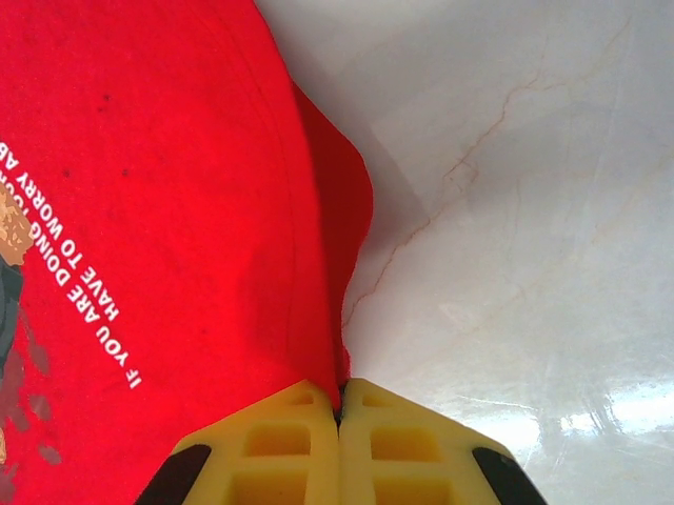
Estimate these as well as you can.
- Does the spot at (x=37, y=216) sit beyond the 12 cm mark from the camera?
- yes
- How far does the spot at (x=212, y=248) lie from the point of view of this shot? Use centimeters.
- 16.7 cm
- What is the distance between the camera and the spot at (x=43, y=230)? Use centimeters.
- 20.1 cm
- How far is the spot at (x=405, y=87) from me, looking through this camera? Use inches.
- 5.2 in
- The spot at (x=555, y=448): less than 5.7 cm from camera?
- no
